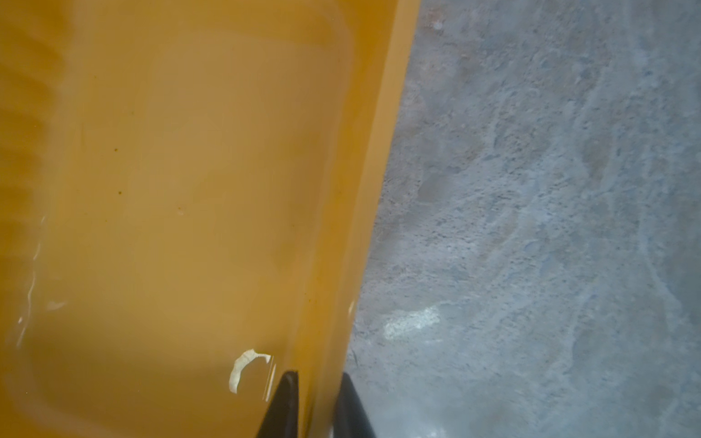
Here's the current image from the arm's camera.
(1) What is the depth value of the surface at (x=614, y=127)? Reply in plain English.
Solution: That's 156 millimeters.
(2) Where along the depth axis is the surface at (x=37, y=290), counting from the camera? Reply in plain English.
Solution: Roughly 131 millimeters from the viewpoint.
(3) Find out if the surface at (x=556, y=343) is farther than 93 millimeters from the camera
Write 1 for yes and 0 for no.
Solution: 1
